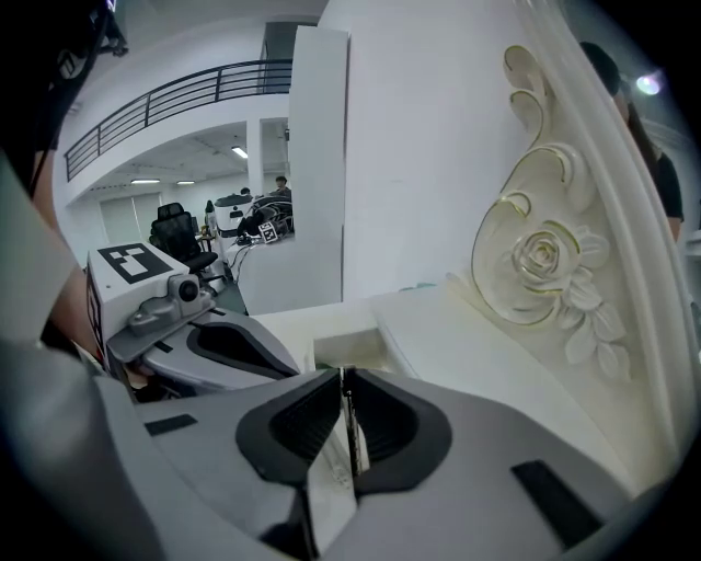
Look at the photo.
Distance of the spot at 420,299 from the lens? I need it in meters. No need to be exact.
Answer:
0.21 m.
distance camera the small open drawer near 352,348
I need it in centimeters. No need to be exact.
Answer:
20 cm.
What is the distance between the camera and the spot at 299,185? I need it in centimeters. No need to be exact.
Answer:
68 cm.
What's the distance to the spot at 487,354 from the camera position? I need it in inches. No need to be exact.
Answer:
5 in.
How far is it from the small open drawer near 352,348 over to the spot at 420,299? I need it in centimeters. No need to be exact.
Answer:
11 cm.
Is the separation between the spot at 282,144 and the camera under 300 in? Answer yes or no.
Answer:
Yes.
